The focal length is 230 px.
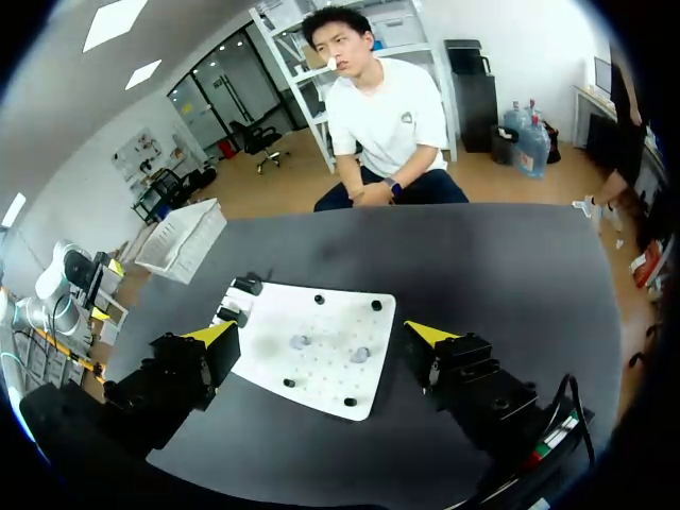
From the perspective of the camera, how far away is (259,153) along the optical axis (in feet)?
11.47

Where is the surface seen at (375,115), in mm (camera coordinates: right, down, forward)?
(172, -476, 696)

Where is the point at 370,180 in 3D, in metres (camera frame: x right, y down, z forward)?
(0.183, -0.291, 0.927)

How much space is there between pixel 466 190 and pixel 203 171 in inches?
176.84

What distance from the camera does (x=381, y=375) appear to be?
21.6cm

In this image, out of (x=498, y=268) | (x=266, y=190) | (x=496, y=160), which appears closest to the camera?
(x=498, y=268)

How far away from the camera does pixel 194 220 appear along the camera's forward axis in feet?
2.18

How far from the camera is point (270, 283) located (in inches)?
14.38

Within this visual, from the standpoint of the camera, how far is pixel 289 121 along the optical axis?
3499 mm

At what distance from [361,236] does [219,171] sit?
4383 millimetres

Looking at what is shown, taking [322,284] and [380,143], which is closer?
[322,284]

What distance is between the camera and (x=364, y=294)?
0.29 meters

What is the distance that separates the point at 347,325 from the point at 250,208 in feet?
7.25

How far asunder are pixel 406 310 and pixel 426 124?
673 millimetres

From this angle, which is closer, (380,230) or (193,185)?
(380,230)

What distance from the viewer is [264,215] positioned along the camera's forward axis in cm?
206.1

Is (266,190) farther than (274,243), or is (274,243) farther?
(266,190)

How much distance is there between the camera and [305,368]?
0.813 feet

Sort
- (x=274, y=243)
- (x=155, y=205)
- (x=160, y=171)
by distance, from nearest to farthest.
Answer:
(x=274, y=243)
(x=155, y=205)
(x=160, y=171)

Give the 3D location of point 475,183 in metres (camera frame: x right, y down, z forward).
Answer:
(1.078, -0.471, 1.339)

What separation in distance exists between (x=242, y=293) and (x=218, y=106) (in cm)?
449.6

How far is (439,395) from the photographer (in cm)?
6.6

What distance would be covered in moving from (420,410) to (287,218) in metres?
0.44
